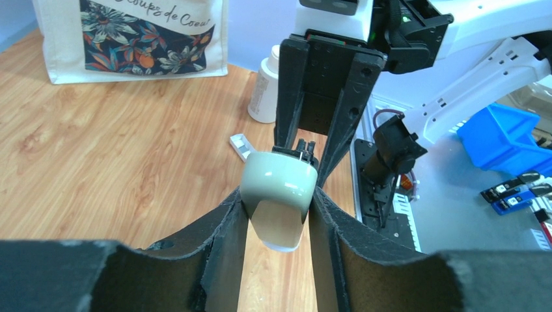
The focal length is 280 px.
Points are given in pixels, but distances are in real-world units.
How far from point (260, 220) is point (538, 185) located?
84.0 cm

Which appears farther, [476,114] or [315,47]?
[476,114]

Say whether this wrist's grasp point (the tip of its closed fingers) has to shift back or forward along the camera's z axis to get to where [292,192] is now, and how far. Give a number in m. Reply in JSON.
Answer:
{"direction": "back", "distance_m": 0.031}

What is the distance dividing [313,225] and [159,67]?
0.542 metres

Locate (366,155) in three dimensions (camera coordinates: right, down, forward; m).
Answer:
(0.191, -0.008, 0.634)

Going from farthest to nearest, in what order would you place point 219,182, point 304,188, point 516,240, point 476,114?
1. point 476,114
2. point 516,240
3. point 219,182
4. point 304,188

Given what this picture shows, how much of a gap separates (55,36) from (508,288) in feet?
2.032

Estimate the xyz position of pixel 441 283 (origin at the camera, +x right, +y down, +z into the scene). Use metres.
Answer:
(0.020, 0.016, 0.035)

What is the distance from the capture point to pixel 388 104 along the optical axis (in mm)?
814

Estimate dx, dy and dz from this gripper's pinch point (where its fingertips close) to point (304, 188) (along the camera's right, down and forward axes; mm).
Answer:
(12, -5, -29)

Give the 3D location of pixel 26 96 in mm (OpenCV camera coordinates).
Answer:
(-434, -106, 474)

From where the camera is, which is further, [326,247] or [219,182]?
[219,182]

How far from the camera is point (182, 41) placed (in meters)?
0.507

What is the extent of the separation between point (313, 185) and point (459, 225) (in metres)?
0.612

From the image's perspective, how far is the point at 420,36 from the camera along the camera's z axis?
0.293m

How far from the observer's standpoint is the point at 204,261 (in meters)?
0.062

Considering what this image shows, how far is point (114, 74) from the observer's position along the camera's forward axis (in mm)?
546

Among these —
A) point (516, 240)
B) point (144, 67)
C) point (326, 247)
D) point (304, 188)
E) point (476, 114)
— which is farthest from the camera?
point (476, 114)

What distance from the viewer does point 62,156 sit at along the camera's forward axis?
429 mm

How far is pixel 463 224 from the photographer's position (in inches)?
23.77

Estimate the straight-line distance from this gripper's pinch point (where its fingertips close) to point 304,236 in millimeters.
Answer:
345

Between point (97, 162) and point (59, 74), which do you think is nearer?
point (97, 162)

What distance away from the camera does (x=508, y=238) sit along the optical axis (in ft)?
2.037

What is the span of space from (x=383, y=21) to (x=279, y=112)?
0.158m

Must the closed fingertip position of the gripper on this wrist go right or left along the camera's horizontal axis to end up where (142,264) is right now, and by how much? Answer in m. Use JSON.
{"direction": "left", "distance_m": 0.018}

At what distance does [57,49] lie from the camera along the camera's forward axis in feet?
1.548

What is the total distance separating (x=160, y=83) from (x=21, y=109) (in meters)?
0.230
